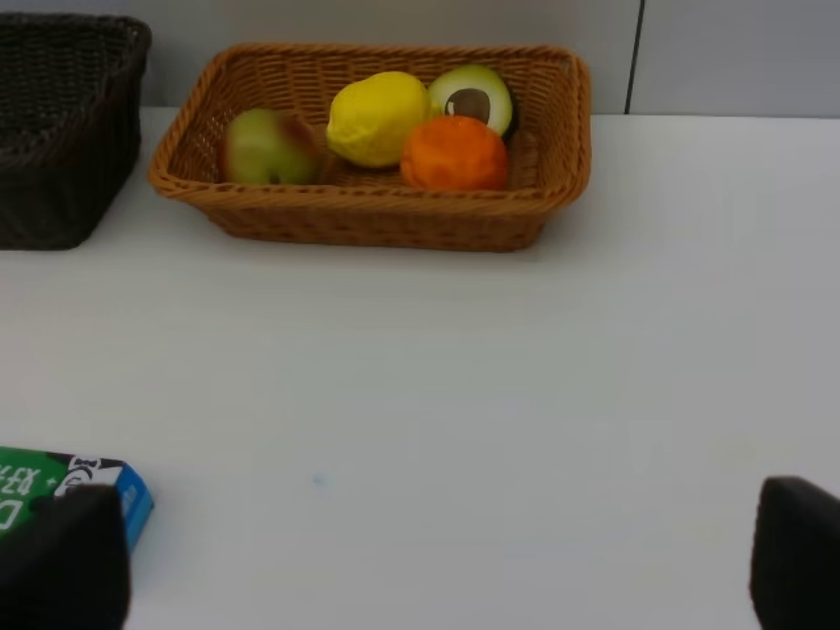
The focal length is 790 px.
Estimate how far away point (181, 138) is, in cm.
55.8
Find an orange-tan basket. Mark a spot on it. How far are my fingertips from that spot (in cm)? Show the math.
Where the fingertips would meet: pixel (449, 524), depth ≈ 12.0 cm
Orange-tan basket: pixel (373, 218), depth ≈ 52.6 cm
Forward = object depth − fingertip depth = 52.6 − 12.0 = 40.6 cm
Right of the fingertips ≈ -3.4 cm
Down from the fingertips ≈ -9.9 cm
Straight-line distance = √(forward² + right² + down²) = √(40.6² + (-3.4)² + (-9.9)²) = 41.9 cm
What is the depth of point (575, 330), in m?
0.501
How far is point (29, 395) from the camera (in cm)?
48.8
